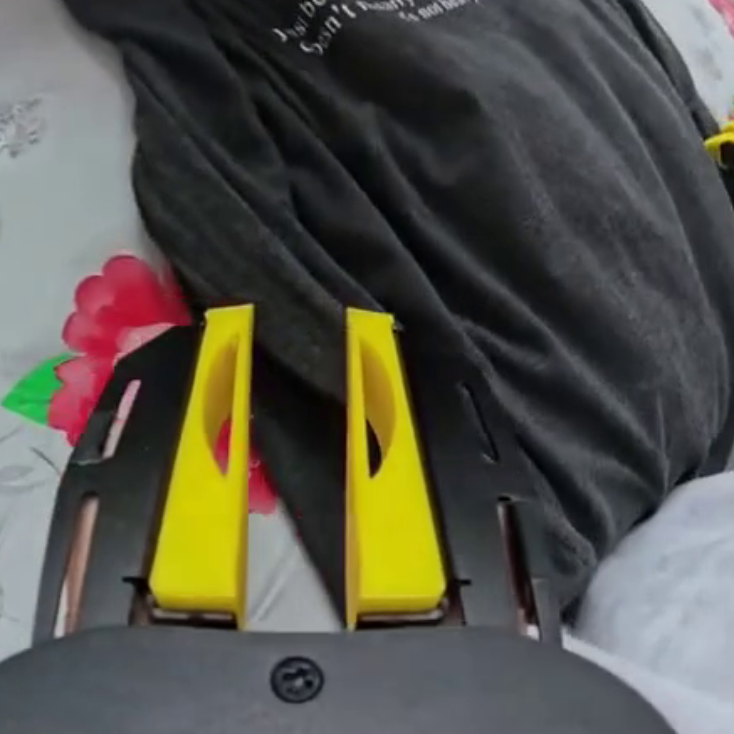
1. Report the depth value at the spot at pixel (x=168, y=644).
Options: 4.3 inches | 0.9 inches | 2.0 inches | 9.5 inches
2.0 inches
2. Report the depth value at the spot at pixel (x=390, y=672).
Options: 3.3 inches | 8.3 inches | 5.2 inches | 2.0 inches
2.0 inches
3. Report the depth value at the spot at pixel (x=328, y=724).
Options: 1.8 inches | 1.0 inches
1.8 inches
